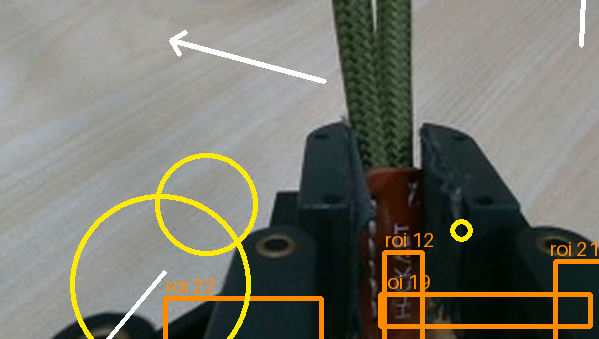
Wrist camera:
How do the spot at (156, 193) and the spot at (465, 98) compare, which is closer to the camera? The spot at (156, 193)
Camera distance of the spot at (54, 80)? 17.2 cm
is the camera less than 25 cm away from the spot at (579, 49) Yep
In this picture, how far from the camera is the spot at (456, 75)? 18.5 cm
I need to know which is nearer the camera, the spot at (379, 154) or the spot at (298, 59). The spot at (379, 154)
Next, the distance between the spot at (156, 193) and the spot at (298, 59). 7.0 cm
